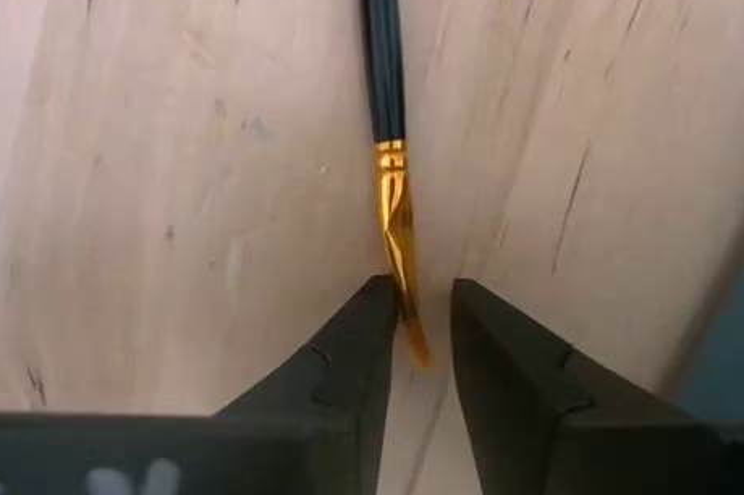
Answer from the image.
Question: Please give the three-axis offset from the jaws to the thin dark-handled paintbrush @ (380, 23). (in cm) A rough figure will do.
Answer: Looks like 1 centimetre to the left, 6 centimetres up and 1 centimetre forward.

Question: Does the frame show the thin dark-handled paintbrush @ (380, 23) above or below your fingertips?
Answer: In the frame, the thin dark-handled paintbrush @ (380, 23) is above the fingertips.

